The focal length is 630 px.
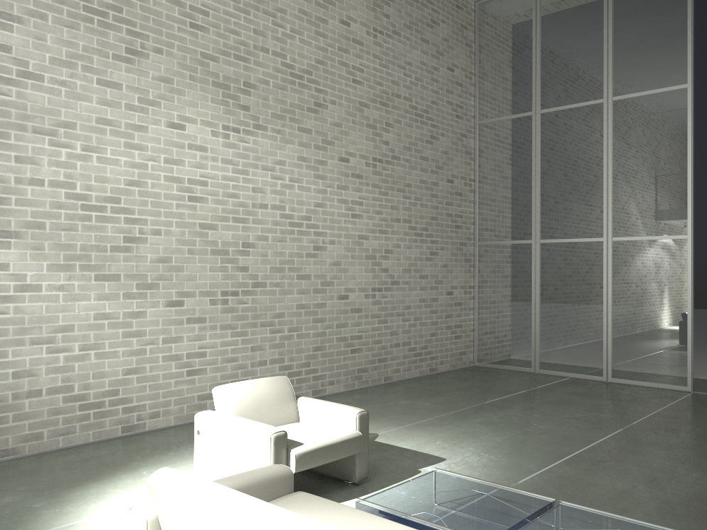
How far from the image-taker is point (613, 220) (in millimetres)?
8808

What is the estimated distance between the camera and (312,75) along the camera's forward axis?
24.8ft

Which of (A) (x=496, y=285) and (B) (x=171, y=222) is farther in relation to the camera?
(A) (x=496, y=285)

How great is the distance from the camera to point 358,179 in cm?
818

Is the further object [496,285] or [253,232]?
[496,285]

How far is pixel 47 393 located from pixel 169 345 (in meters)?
1.19

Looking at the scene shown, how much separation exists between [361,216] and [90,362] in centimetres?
393

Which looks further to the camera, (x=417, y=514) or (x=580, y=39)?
(x=580, y=39)

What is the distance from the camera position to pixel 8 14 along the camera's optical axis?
503 cm

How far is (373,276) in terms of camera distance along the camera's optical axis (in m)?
8.41

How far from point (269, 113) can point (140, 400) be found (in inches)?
133

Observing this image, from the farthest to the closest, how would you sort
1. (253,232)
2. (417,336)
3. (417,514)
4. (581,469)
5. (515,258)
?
(515,258) > (417,336) > (253,232) > (581,469) > (417,514)

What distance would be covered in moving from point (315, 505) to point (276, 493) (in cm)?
23

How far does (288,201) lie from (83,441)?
10.9 feet

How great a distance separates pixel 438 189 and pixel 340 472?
5834 millimetres

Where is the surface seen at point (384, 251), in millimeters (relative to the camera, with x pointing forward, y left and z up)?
(8581, -426, 189)

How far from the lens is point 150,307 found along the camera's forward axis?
5.96 meters

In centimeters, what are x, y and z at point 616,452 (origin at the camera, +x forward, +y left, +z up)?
(535, -225, -160)

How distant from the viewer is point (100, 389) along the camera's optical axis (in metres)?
5.59

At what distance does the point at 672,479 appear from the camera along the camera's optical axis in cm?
466

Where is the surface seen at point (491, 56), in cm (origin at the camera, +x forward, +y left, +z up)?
(1013, -224, 336)

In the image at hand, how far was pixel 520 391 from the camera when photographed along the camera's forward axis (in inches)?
319

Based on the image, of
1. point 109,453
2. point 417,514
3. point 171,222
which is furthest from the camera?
point 171,222
